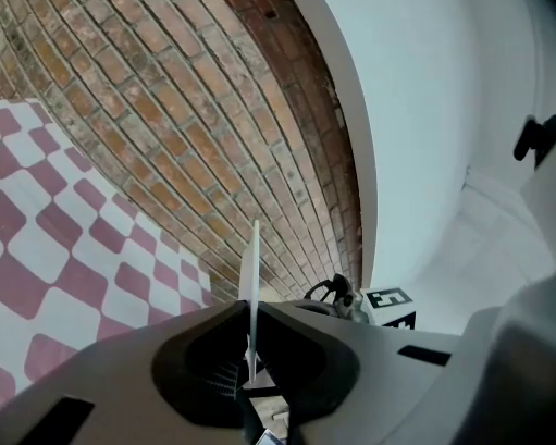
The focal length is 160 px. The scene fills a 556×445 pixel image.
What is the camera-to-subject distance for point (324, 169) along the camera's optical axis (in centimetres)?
58.4

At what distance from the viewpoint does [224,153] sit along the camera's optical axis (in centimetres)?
41.6

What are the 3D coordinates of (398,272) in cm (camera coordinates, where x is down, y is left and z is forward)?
(45.3, -112.0, 136.0)

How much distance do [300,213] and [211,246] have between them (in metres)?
0.36

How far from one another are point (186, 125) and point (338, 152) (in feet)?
1.66

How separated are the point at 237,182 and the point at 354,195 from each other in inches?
20.68

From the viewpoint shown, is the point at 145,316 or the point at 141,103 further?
the point at 141,103

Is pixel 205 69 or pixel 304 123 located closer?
pixel 205 69

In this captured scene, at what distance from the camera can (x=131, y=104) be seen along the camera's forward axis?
244 mm

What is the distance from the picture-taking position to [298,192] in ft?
1.94

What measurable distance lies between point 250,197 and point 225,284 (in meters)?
0.44

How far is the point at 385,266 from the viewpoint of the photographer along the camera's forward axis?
41.25 inches

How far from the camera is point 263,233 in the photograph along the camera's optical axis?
627mm

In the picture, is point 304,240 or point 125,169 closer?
point 125,169

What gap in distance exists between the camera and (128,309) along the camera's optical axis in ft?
0.67

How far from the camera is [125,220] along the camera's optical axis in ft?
1.01

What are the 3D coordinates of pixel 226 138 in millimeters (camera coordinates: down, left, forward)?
(-227, 132, 397)

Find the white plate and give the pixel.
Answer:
(252, 267)
